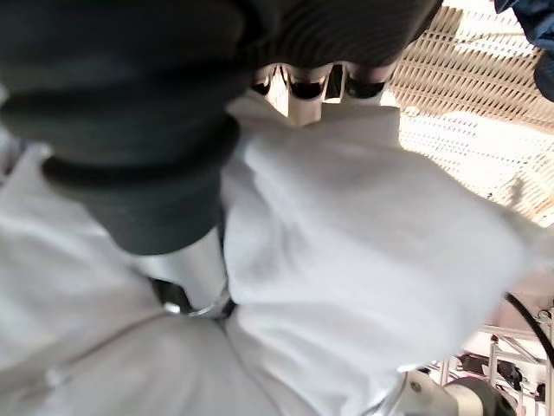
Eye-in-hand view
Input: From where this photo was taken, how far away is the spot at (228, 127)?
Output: 7.0cm
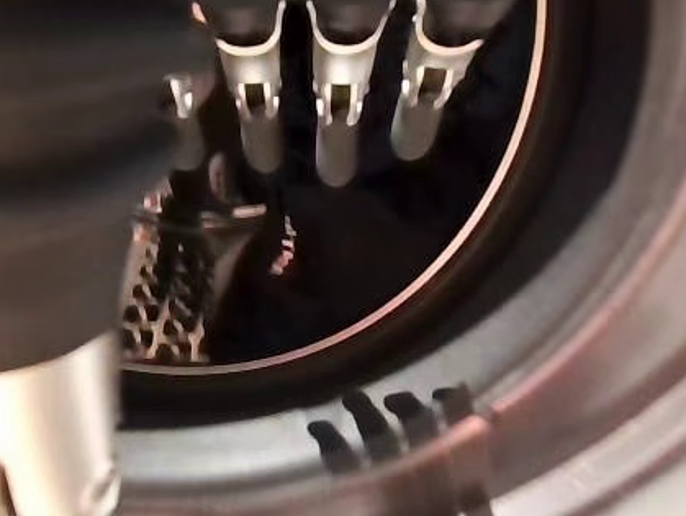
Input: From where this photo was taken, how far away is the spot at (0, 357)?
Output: 6.4cm
